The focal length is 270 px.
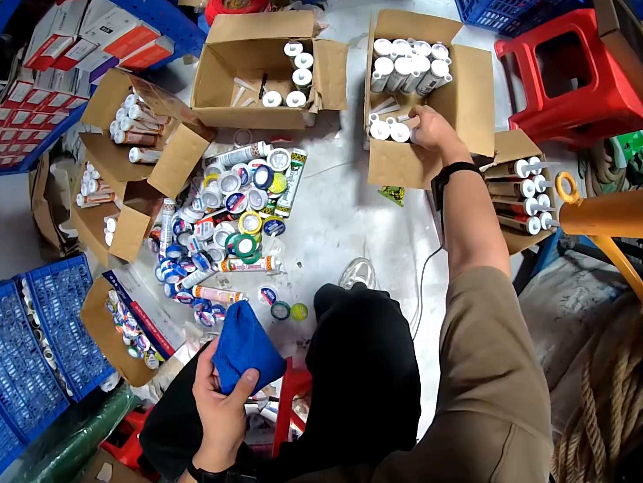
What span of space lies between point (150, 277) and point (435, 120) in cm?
112.5

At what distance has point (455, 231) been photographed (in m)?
0.342

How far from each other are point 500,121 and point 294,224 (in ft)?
2.653

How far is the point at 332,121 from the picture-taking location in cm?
76.6

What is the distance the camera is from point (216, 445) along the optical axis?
245mm

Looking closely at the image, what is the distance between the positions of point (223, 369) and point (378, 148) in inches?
20.21

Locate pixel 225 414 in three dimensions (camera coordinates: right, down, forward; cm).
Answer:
(-11.4, 20.5, 25.9)

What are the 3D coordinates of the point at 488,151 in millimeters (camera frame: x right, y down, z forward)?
(393, -212, 520)

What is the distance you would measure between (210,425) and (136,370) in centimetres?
103.4

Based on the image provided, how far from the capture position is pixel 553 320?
19.61 inches

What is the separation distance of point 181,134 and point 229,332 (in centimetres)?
54.1

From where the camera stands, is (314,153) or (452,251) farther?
(314,153)

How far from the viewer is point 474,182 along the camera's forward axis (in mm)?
348

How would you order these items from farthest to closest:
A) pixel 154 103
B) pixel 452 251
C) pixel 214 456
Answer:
pixel 154 103 → pixel 452 251 → pixel 214 456

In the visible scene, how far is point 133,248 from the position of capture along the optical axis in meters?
0.711

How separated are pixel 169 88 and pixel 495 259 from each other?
1086mm

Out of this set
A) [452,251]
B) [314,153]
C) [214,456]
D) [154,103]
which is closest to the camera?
[214,456]

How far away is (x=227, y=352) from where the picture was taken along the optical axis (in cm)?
29.0

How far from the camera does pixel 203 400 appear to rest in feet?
0.872

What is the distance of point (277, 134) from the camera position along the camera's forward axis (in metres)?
0.759

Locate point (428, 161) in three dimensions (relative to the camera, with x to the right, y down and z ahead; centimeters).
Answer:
(24.5, -18.3, 56.2)

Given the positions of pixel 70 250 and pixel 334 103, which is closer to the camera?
pixel 334 103
